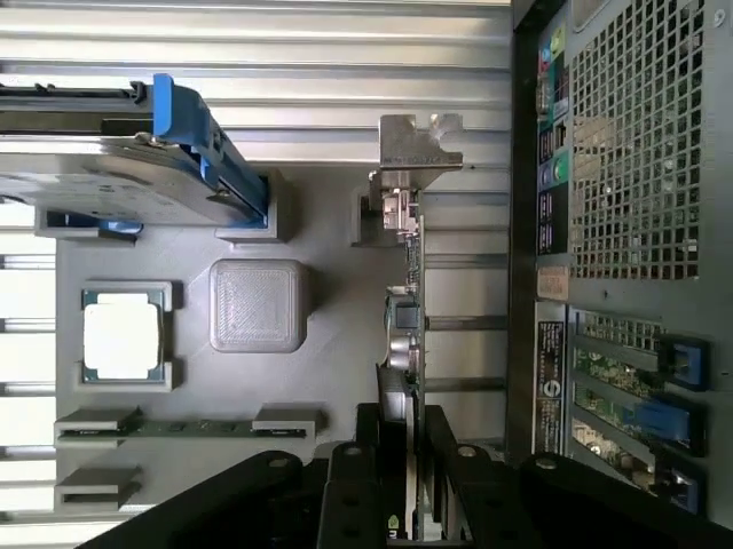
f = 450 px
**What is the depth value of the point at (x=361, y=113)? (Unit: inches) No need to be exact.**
~11 in

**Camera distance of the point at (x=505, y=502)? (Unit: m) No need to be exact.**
~0.08 m

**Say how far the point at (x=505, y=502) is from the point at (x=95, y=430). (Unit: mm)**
~242 mm

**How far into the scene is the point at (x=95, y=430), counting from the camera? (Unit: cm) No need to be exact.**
~24 cm

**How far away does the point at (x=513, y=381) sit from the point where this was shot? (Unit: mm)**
~268 mm

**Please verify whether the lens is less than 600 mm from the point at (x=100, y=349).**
Yes

